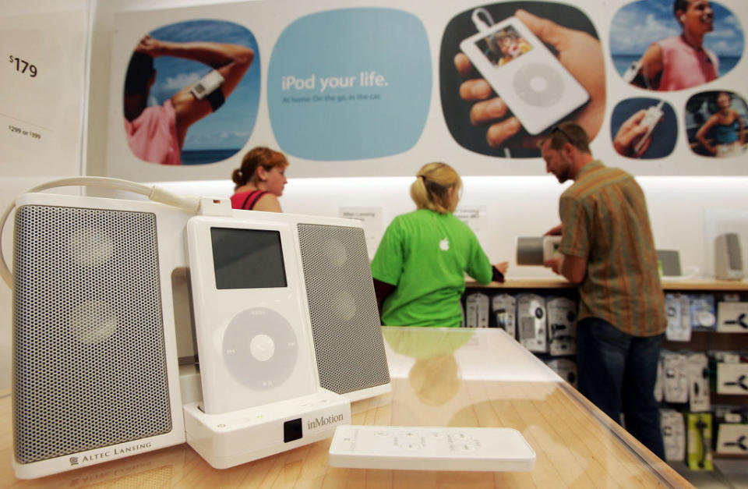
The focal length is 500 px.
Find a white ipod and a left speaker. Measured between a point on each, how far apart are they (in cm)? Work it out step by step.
White ipod: at (249, 312), depth ≈ 26.6 cm
Left speaker: at (91, 334), depth ≈ 23.1 cm
Difference in the image plane ≈ 6.5 cm
Depth difference = 26.6 − 23.1 = 3.5 cm
Distance = √(difference in the image plane² + depth difference²) = √(6.5² + 3.5²) = 7.4 cm
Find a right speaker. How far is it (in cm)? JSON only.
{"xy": [344, 310], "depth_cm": 32.0}
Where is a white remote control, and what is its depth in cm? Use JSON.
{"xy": [429, 449], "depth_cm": 22.6}
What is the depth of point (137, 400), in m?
0.237
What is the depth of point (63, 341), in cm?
22.5
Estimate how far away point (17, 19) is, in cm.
39.6
